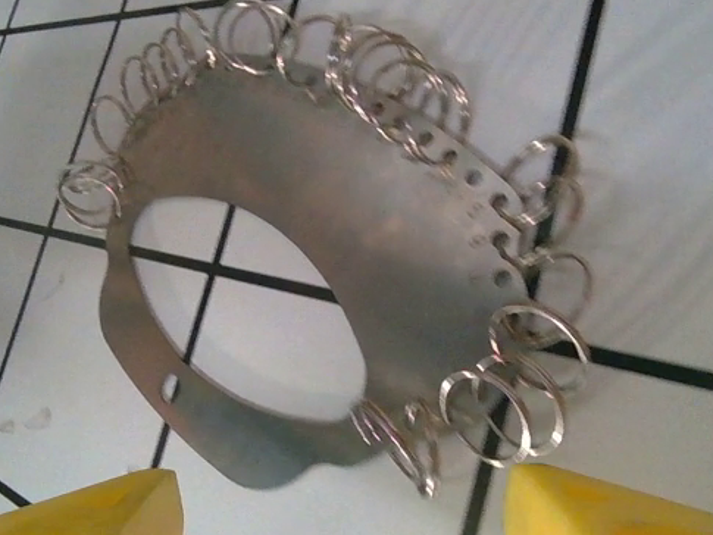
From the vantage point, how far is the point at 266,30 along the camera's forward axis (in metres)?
0.205

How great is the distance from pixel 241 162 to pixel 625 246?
0.120m

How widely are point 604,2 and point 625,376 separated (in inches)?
3.63

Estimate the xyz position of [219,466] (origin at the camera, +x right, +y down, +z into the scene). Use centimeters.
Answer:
(-4.0, 5.8, 16.7)

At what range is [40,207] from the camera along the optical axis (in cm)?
24.7

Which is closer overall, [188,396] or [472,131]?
[472,131]

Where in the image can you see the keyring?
(447,293)

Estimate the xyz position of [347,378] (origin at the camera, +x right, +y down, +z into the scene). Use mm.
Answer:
(-2, 30, 154)

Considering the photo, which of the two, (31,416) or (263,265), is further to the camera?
(31,416)

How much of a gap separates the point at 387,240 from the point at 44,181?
175 mm

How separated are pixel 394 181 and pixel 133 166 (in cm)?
11.4

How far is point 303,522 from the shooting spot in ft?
0.491

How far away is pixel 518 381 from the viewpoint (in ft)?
0.440

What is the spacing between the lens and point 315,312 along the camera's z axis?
0.540ft

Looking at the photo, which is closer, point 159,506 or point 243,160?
point 159,506

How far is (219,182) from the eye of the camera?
196 millimetres

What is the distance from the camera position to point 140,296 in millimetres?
202

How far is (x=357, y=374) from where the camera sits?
0.153 m
